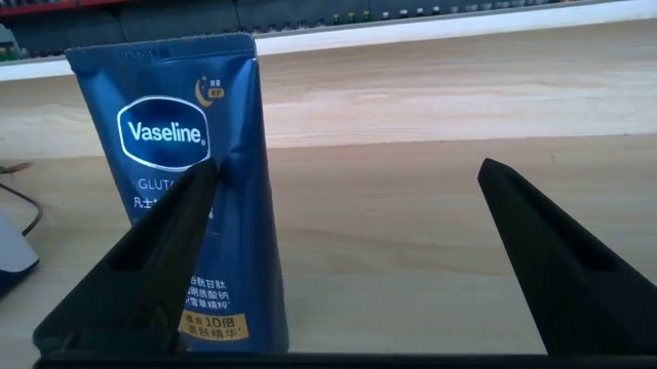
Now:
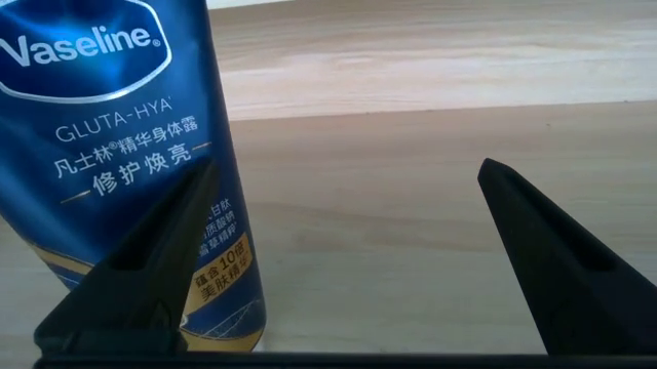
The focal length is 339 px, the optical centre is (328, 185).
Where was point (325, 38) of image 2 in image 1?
[347, 76]
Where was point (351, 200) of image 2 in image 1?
[373, 226]
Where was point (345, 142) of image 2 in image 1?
[365, 172]
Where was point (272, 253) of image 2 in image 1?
[306, 274]
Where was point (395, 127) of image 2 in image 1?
[410, 157]
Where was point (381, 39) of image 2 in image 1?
[397, 78]
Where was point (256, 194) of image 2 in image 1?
[286, 219]
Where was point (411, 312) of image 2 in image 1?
[431, 328]
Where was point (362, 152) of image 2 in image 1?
[381, 181]
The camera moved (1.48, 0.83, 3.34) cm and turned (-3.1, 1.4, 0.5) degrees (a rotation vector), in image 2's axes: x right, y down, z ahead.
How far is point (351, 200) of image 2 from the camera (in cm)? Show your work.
Same point in image 1: (373, 226)
Lens distortion: small
With the camera's turn undone = (373, 226) rotated by (3.1, -1.4, -0.5) degrees = (365, 207)
Shift in x = 365 - 351 = 14 px
Pixels from centre = 365 - 328 = 37 px
Depth = (focal length * move right - pixels from centre * move ahead) / shift = (339 * 1.48 - 37 * 3.34) / 14 = (501.72 - 123.58) / 14 = 378.14 / 14 = 27.0 cm
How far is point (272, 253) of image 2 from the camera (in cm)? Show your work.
Same point in image 1: (306, 274)
Lens distortion: small
With the camera's turn undone = (306, 274) rotated by (3.1, -1.4, -0.5) degrees = (299, 255)
Shift in x = 299 - 272 = 27 px
Pixels from centre = 299 - 328 = -29 px
Depth = (focal length * move right - pixels from centre * move ahead) / shift = (339 * 1.48 - (-29) * 3.34) / 27 = (501.72 - (-96.86)) / 27 = 598.58 / 27 = 22.2 cm
